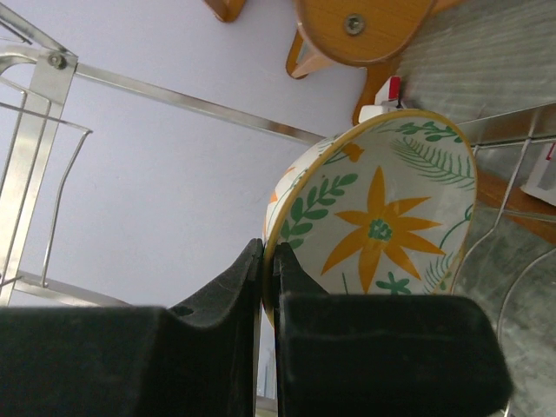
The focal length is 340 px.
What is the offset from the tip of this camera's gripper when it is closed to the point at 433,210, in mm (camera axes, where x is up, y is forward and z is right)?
(14, 36, 84)

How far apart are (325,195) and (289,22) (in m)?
0.47

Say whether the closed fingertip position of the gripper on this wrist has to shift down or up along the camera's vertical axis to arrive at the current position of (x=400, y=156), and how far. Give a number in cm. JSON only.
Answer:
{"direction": "up", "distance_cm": 4.2}

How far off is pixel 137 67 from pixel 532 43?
1.806 ft

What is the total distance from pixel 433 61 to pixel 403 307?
1.511 ft

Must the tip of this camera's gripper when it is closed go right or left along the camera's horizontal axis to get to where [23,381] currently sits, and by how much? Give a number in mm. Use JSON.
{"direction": "left", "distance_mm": 20}

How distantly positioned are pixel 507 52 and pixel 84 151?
2.154 ft

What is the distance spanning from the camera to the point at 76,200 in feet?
2.18

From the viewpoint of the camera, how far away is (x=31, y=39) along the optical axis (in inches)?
9.95

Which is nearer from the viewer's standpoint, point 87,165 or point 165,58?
point 165,58

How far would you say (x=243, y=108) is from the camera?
1.956ft

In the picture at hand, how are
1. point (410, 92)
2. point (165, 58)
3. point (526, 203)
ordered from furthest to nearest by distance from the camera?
1. point (165, 58)
2. point (410, 92)
3. point (526, 203)

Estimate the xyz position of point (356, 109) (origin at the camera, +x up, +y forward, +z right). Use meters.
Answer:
(0.165, 0.581, 0.123)

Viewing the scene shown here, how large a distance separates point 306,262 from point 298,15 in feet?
0.38

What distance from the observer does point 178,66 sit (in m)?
0.57

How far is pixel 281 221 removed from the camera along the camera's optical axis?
0.13 m

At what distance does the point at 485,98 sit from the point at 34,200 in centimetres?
39.7

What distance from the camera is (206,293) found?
0.09 m

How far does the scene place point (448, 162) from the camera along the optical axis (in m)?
0.17

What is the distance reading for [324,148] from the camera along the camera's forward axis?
0.14 metres

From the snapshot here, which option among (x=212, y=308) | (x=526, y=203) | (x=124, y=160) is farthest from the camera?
(x=124, y=160)

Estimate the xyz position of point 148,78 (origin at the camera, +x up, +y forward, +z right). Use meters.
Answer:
(0.218, 0.580, -0.233)

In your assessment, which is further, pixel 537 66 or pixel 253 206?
pixel 253 206

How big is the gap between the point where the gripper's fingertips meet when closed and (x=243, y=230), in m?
0.54

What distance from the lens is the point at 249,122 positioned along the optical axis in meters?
0.30

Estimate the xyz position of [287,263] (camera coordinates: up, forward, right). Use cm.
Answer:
(-2.0, 11.7, 0.1)
